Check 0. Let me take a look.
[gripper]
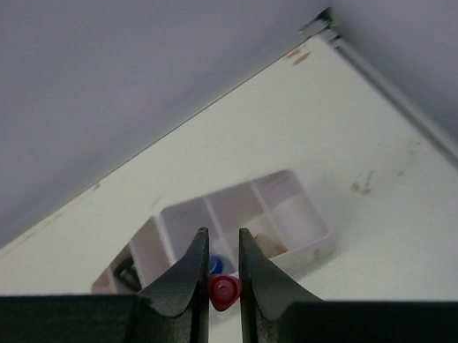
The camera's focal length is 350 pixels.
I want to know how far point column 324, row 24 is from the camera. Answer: roughly 0.593 m
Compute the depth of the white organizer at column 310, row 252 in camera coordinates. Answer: roughly 0.371 m
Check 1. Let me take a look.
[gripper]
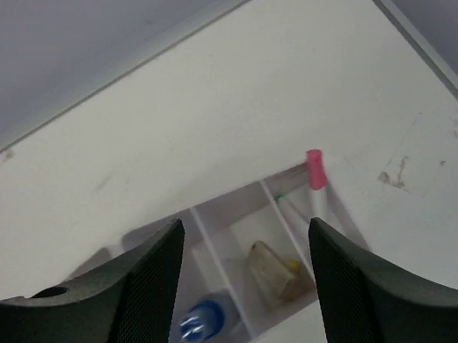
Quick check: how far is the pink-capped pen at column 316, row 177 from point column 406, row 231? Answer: roughly 0.119 m
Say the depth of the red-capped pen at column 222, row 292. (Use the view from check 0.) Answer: roughly 0.117 m
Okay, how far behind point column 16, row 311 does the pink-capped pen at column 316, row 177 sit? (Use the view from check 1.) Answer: roughly 0.217 m
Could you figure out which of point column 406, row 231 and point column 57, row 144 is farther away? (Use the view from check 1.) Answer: point column 57, row 144
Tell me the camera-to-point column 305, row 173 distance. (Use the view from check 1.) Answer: roughly 0.295 m
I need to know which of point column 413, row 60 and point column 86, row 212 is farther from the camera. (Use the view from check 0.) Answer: point column 86, row 212
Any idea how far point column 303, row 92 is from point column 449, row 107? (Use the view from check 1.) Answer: roughly 0.144 m
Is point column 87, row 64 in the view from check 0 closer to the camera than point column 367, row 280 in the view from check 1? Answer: no
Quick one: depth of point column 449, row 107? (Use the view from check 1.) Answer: roughly 0.327 m
